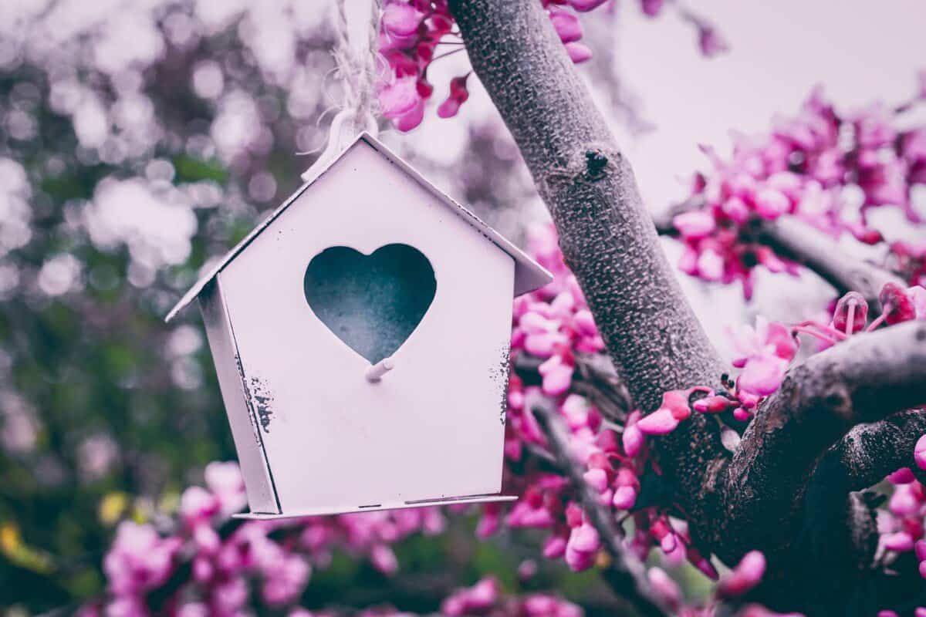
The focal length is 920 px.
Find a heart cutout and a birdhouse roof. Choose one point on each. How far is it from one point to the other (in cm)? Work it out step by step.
Heart cutout: at (370, 295), depth: about 27.9 cm
Birdhouse roof: at (523, 263), depth: about 25.8 cm
Gap in the image plane: about 4.6 cm
Depth gap = 27.9 - 25.8 = 2.1 cm
Distance = sqrt(gap in the image plane^2 + depth gap^2) = sqrt(4.6^2 + 2.1^2) = 5.1 cm
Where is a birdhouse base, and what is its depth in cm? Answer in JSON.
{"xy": [379, 506], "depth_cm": 23.2}
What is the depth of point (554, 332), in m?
0.301
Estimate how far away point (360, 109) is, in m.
0.254
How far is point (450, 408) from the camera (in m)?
0.246
